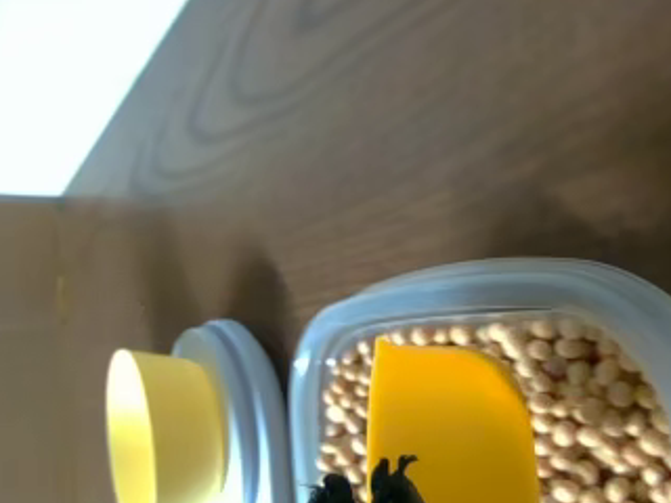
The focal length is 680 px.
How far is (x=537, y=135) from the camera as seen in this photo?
240 millimetres

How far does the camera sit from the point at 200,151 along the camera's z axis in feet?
1.790

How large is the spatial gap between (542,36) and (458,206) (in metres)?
0.071

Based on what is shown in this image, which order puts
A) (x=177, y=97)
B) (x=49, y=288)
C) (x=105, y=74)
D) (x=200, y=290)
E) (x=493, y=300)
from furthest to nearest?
(x=49, y=288)
(x=105, y=74)
(x=177, y=97)
(x=200, y=290)
(x=493, y=300)

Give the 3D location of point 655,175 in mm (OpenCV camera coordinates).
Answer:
(94, -22, 200)

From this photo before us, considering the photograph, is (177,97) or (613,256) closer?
(613,256)

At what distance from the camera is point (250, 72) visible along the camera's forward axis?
1.511 ft

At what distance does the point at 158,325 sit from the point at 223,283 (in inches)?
7.27

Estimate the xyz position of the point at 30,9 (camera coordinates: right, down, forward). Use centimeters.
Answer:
(-25.0, -19.8, 57.2)

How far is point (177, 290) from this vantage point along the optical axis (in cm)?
60.6

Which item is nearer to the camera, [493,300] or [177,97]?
[493,300]

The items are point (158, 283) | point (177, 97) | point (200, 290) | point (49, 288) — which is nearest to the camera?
point (200, 290)

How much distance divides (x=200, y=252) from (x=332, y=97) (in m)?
0.228

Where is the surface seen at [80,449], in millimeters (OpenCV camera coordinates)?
(-402, 313, 1059)

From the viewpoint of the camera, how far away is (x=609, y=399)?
0.481 ft

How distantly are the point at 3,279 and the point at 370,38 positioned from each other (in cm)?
97.9

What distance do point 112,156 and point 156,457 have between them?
530 millimetres

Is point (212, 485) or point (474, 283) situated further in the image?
point (212, 485)

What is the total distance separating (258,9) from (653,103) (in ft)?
0.999

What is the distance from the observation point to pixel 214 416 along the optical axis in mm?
401

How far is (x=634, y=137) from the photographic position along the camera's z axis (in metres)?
0.206

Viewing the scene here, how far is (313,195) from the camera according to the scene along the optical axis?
0.385 meters

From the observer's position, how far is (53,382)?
113.7 centimetres
